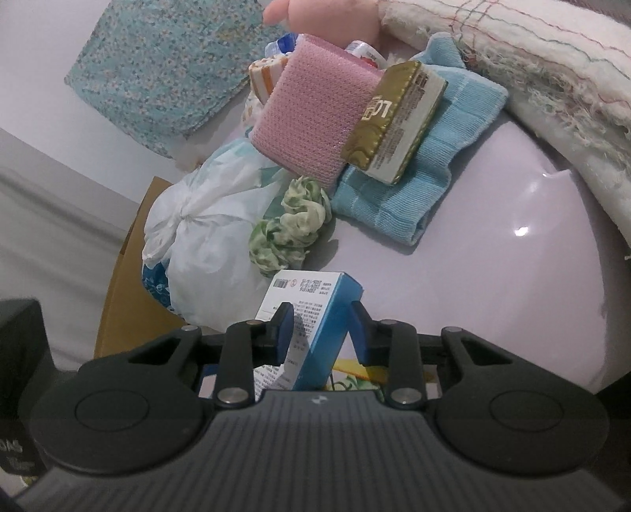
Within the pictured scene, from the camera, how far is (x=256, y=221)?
248 millimetres

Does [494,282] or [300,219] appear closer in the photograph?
[494,282]

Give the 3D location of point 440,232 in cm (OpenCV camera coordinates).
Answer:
(6.4, -1.1, 15.0)

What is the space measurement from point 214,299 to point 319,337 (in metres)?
0.108

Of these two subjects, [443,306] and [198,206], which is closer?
[443,306]

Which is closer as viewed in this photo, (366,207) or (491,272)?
(491,272)

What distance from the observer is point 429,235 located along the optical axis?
154 mm

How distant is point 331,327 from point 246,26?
1881 millimetres

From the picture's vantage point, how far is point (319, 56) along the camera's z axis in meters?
0.186

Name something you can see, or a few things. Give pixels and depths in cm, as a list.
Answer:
- cardboard box (129, 283): 37.3 cm
- pink plush toy (327, 16): 21.2 cm

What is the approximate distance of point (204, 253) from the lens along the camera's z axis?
0.706ft

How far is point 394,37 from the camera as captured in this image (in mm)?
242

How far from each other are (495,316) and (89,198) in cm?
217.5

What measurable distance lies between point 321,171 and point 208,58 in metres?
1.773

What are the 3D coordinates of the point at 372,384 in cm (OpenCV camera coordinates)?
(2.4, 6.2, 13.0)

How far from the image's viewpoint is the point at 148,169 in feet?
5.647

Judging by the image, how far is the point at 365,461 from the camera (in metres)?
0.042

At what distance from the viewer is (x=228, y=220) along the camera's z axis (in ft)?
0.767
